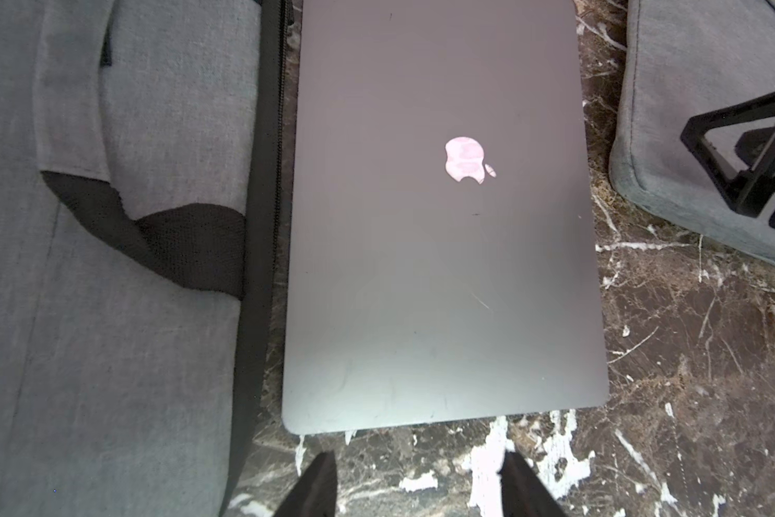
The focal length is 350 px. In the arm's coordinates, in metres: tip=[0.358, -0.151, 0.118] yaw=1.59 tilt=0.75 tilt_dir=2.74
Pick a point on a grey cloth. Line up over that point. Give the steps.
Grey cloth: pixel (717, 50)
Going straight down, the gripper lands at: (352, 410)
Gap right in the picture ≈ 0.303 m
Gap up in the picture ≈ 0.267 m
Picture right, in the arm's axes = (cos(yaw), sin(yaw)) = (cos(1.59), sin(1.59)) = (-0.019, 1.000)
Picture up, in the arm's axes = (-sin(yaw), cos(yaw)) = (-1.000, -0.019)
Move = gap right × picture right + gap up × picture up = 0.303 × (-0.019, 1.000) + 0.267 × (-1.000, -0.019) = (-0.273, 0.298) m
New position = tip + move = (0.358, -0.151) + (-0.273, 0.298) = (0.085, 0.147) m
Distance to move = √((-0.273)² + 0.298²) = 0.404 m
Lined up before the move (within 0.02 m)? 0.404 ≥ 0.02, so no
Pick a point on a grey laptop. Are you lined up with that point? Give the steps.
Grey laptop: pixel (445, 287)
Going straight down, the gripper lands at: (352, 410)
Gap right in the picture ≈ 0.054 m
Gap up in the picture ≈ 0.063 m
Picture right, in the arm's axes = (cos(yaw), sin(yaw)) = (cos(1.59), sin(1.59)) = (-0.019, 1.000)
Picture up, in the arm's axes = (-sin(yaw), cos(yaw)) = (-1.000, -0.019)
Move = gap right × picture right + gap up × picture up = 0.054 × (-0.019, 1.000) + 0.063 × (-1.000, -0.019) = (-0.064, 0.053) m
New position = tip + move = (0.358, -0.151) + (-0.064, 0.053) = (0.294, -0.098) m
Distance to move = √((-0.064)² + 0.053²) = 0.083 m
Lined up (within 0.02 m)? 0.083 ≥ 0.02, so no
